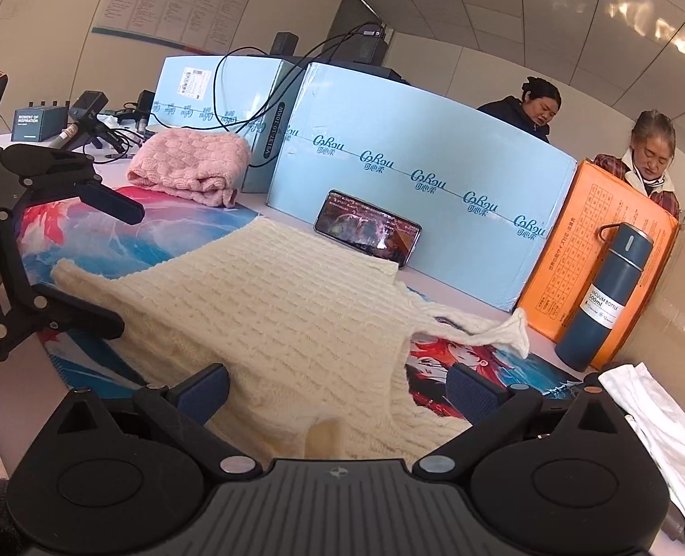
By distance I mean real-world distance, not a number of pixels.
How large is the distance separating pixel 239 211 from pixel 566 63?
3.797 metres

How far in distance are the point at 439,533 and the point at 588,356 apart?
50.0 centimetres

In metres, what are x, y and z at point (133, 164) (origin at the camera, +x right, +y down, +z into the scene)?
(-0.331, -0.182, 0.445)

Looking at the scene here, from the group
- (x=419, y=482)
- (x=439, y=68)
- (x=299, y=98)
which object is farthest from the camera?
(x=439, y=68)

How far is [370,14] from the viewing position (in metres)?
3.212

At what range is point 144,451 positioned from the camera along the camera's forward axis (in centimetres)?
5.3

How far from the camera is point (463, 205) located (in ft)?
1.608

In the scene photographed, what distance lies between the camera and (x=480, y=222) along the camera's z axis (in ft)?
1.602

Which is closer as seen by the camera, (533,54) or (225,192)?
(225,192)

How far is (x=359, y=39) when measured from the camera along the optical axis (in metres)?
0.537

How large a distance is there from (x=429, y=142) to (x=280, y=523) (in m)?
0.524

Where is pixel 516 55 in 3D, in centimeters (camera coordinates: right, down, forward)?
(199.5, -255.1, 287.3)

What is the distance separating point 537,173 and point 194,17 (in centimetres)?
253.3

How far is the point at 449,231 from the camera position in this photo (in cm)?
50.8

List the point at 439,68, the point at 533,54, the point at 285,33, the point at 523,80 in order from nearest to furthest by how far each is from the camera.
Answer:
the point at 285,33 < the point at 533,54 < the point at 523,80 < the point at 439,68

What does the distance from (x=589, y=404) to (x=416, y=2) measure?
13.015 feet

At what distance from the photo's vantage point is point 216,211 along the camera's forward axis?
48.3 cm

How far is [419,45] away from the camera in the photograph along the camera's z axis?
11.768 ft

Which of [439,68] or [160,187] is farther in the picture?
[439,68]

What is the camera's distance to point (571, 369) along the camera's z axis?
401mm

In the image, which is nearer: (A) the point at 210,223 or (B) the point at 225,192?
(A) the point at 210,223

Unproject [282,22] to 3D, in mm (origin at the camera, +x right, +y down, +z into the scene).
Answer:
(-522, -2292, 2367)

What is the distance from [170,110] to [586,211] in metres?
0.941
